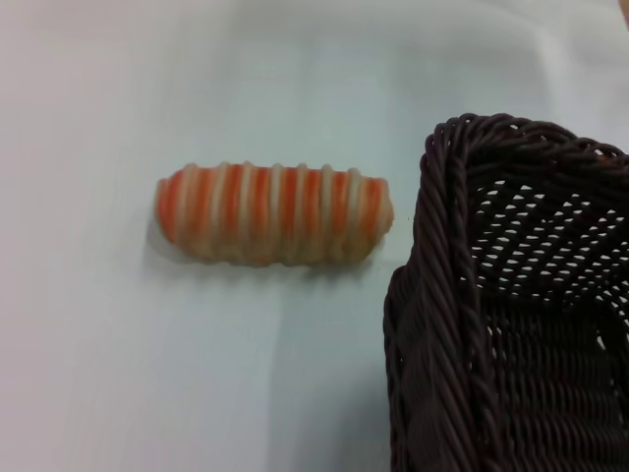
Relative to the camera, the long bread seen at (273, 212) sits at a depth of 13.2 inches.
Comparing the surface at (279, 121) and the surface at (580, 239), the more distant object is the surface at (279, 121).
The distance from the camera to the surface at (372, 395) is 13.2 inches.
